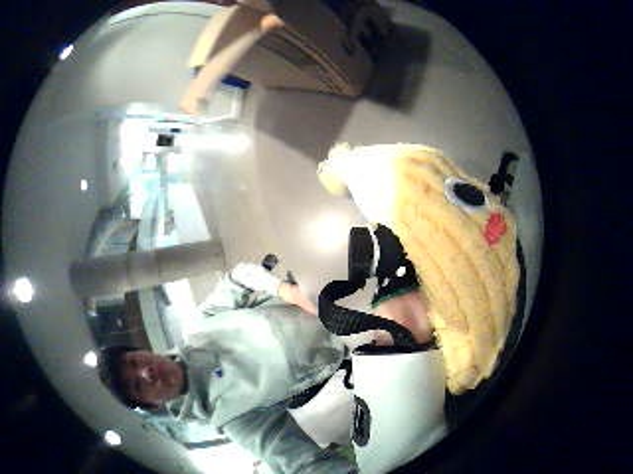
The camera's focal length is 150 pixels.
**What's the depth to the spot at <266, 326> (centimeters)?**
39.7 cm

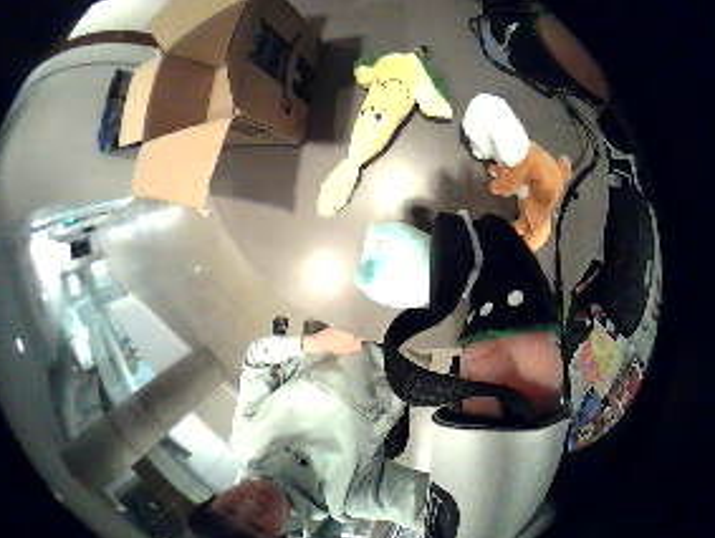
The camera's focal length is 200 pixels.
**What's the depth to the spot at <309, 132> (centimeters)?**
27.2 cm

